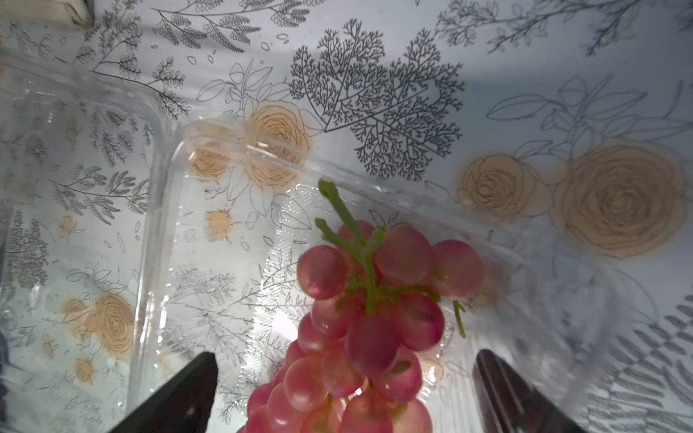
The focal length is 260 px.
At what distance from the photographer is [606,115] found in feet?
0.324

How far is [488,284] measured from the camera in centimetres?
11.5

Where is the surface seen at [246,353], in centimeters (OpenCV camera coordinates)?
(-5.9, 7.6, 15.4)

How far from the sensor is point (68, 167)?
0.604 ft

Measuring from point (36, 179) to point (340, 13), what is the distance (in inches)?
9.96

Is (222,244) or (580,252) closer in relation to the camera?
(580,252)

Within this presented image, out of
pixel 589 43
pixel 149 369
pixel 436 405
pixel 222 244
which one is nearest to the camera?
pixel 589 43

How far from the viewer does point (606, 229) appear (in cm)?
10.2

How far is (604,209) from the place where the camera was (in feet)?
0.333

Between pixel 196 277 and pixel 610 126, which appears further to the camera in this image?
pixel 196 277

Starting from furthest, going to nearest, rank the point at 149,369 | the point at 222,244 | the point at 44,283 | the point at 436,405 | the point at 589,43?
1. the point at 44,283
2. the point at 149,369
3. the point at 222,244
4. the point at 436,405
5. the point at 589,43

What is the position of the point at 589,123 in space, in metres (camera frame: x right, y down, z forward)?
(0.091, -0.033, 0.100)

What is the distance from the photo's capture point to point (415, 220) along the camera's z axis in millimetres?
121

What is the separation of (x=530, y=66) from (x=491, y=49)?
0.016m

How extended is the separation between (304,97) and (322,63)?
0.056ft

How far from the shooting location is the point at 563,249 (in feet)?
0.348

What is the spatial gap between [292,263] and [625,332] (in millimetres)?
143

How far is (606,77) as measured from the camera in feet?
0.321

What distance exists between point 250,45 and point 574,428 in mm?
183

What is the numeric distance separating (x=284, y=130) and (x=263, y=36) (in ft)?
0.151

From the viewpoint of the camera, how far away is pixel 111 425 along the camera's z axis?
0.638 ft

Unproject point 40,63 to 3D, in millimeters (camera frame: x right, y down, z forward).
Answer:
(-219, -102, 184)
